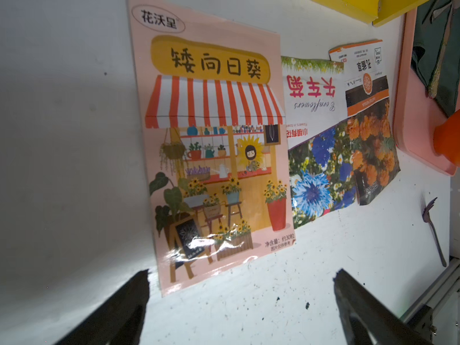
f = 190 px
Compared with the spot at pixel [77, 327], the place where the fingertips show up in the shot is higher.
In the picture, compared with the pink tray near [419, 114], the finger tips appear lower.
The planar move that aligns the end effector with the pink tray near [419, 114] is 0.293 m to the right and 0.018 m up.
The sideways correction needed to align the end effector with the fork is 0.328 m to the right.
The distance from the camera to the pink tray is 0.321 m.
